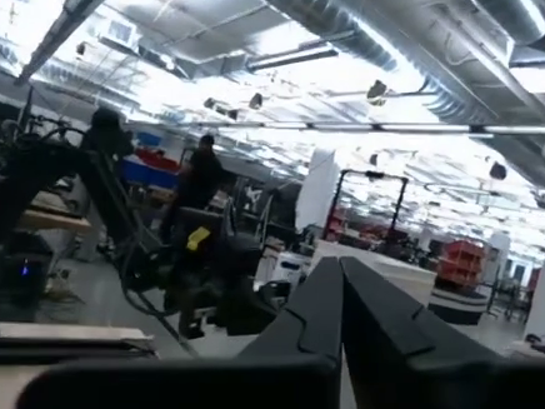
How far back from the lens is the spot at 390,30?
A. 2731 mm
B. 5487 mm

A

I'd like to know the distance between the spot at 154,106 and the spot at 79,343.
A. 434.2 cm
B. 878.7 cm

A

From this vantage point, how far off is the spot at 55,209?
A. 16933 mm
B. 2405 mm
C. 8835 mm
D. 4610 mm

B

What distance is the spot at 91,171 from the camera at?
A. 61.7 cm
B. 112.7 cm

A

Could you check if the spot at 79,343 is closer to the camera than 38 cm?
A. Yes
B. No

B

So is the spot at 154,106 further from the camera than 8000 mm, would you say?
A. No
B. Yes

A

